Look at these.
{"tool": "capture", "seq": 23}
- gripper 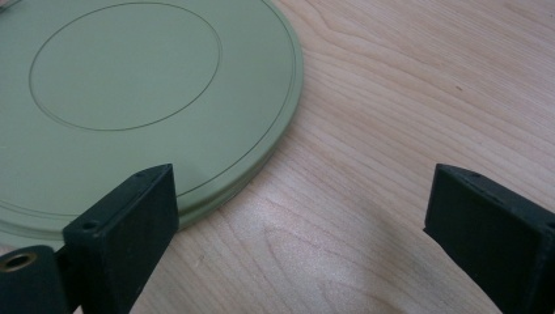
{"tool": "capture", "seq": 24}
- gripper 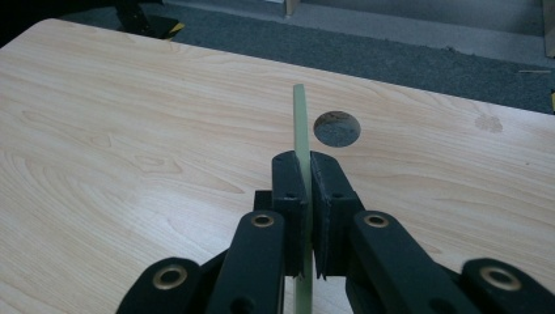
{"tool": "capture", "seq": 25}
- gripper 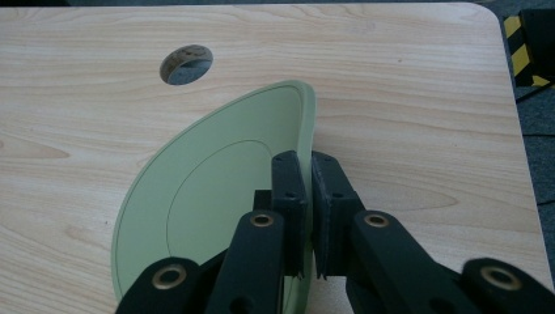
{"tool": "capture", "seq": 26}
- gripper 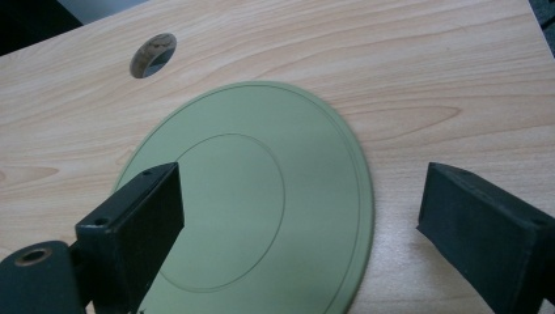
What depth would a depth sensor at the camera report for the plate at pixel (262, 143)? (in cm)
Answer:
15.5
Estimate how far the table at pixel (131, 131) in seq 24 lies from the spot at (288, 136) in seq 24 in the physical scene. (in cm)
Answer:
18.4
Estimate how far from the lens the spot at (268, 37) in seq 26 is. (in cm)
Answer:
19.7
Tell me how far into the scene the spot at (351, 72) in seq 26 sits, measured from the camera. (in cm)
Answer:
15.9
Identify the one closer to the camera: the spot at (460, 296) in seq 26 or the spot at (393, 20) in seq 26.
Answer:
spot at (460, 296) in seq 26
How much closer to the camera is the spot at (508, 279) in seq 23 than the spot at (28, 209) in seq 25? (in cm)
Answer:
13.9
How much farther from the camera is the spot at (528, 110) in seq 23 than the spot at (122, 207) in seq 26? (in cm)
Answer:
8.2
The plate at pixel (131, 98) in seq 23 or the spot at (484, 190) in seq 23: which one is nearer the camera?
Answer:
spot at (484, 190) in seq 23
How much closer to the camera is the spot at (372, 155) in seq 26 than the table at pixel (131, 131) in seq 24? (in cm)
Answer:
19.6
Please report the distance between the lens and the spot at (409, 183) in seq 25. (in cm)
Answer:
16.9
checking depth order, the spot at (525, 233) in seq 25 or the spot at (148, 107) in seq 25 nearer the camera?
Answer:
spot at (525, 233) in seq 25
